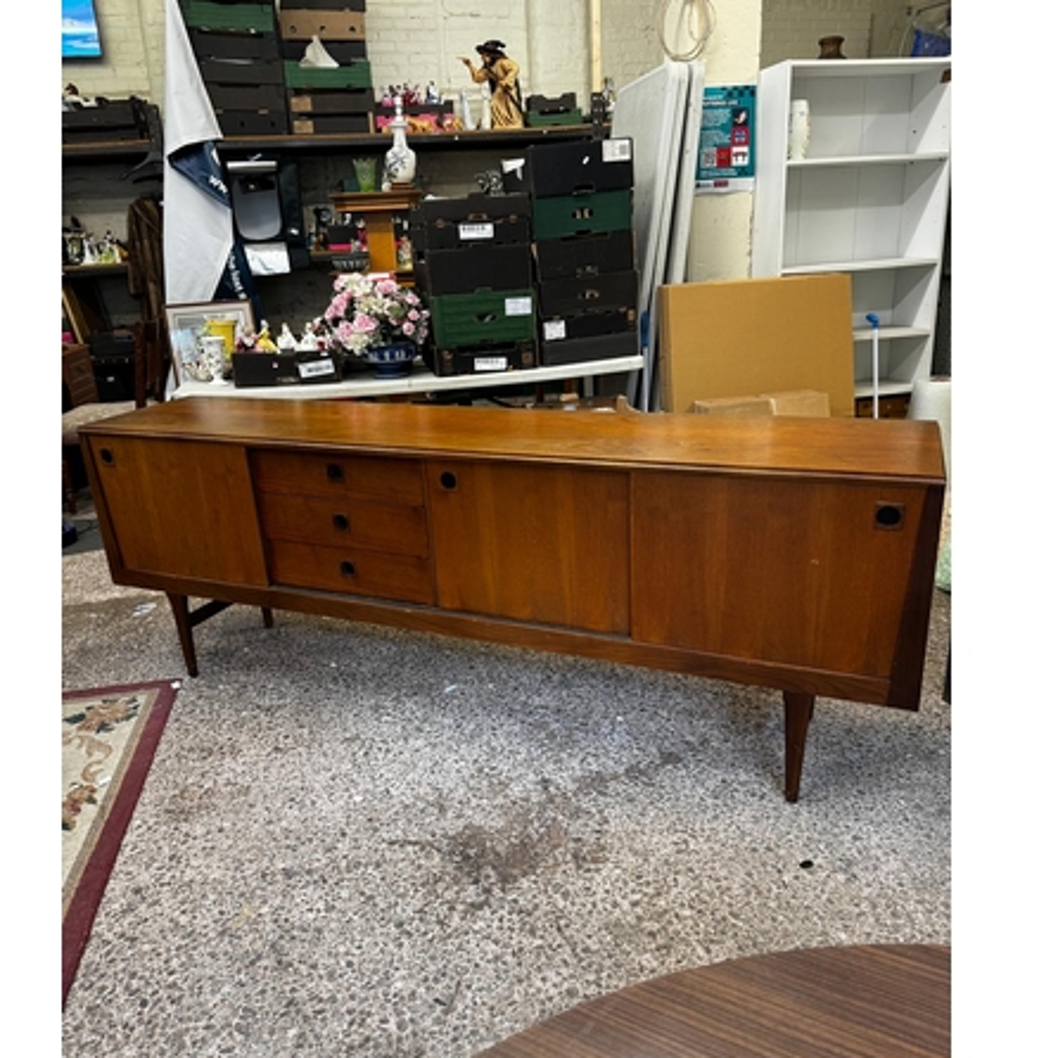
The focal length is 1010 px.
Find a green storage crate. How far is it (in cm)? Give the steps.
Location: (482, 316)
Edge pixels: (430, 321), (534, 314)
Size in pixels = √((534 − 430)² + (321 − 314)²) = 104 px
True size ≈ 35.9 cm
Distance from the camera = focal length × true size / size in pixels = 1010 × 35.9 / 104 = 348.6 cm
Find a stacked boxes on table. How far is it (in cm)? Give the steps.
Location: (584, 250)
Edge pixels: (580, 141), (587, 359)
Size in pixels = √((587 − 580)² + (359 − 141)²) = 218 px
True size ≈ 75.7 cm
Distance from the camera = focal length × true size / size in pixels = 1010 × 75.7 / 218 = 350.7 cm
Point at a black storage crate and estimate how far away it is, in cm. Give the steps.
Location: (473, 269)
Edge pixels: (413, 273), (530, 264)
Size in pixels = √((530 − 413)² + (273 − 264)²) = 117 px
True size ≈ 39.4 cm
Distance from the camera = focal length × true size / size in pixels = 1010 × 39.4 / 117 = 340.1 cm
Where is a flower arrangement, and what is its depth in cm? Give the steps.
Location: (373, 314)
Edge pixels: (316, 319), (428, 314)
Size in pixels = √((428 − 316)² + (319 − 314)²) = 112 px
True size ≈ 38.2 cm
Distance from the camera = focal length × true size / size in pixels = 1010 × 38.2 / 112 = 344.5 cm
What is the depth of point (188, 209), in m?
4.791
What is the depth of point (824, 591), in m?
2.124
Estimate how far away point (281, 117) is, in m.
5.047
